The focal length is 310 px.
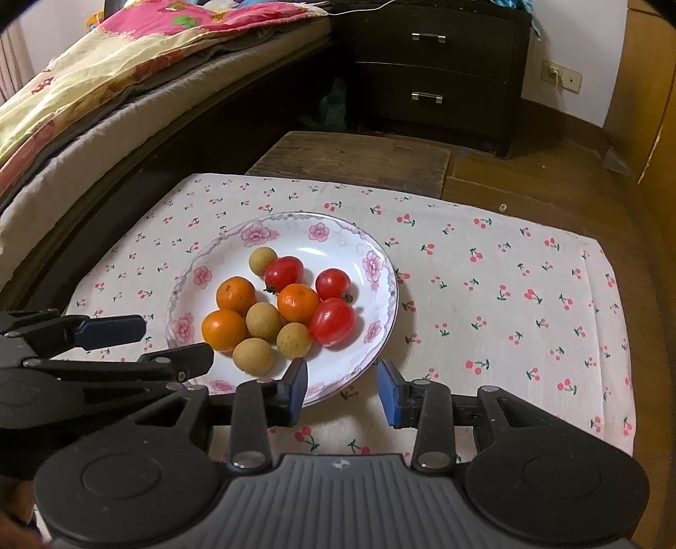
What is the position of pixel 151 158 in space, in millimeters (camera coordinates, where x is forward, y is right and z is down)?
(367, -277, -197)

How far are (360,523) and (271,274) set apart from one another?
229mm

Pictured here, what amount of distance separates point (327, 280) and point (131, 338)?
149mm

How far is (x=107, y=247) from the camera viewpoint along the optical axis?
33.3cm

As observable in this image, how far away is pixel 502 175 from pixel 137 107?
0.917m

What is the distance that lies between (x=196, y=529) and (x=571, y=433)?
8.1 cm

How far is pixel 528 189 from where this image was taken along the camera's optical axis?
0.764m

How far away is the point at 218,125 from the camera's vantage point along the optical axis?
0.475 metres

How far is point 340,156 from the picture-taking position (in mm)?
429

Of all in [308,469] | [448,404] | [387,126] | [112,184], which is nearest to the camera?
[308,469]

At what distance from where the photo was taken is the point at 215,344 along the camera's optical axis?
0.219m

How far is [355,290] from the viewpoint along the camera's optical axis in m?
0.260

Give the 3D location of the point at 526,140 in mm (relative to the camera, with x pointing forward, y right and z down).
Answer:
(932, 693, -576)

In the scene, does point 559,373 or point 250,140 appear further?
point 250,140

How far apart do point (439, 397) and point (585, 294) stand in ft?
0.854

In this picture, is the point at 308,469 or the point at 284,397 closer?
the point at 308,469

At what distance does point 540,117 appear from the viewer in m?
0.944

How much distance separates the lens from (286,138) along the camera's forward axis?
0.483 meters

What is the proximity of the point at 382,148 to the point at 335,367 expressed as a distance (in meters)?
0.351

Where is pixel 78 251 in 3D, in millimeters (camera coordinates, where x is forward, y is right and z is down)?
(290, -330, -52)

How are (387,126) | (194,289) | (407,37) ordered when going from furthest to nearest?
(387,126)
(407,37)
(194,289)

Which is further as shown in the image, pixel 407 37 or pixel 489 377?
pixel 407 37

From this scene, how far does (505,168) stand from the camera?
0.826 meters
